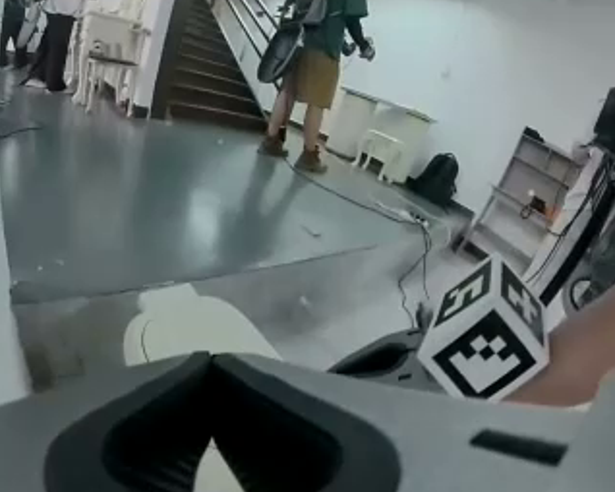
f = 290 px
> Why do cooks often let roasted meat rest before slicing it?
Resting helps the meat hold on to its juices when it is cut.
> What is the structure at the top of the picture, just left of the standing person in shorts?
A staircase.
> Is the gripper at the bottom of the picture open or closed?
It looks closed.
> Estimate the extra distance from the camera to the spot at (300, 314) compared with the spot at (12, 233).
Looks like 0.75 m.
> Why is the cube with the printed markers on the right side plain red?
It isn't red; the cube is white with black marker patterns.
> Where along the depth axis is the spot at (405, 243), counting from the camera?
Estimated at 1.67 m.
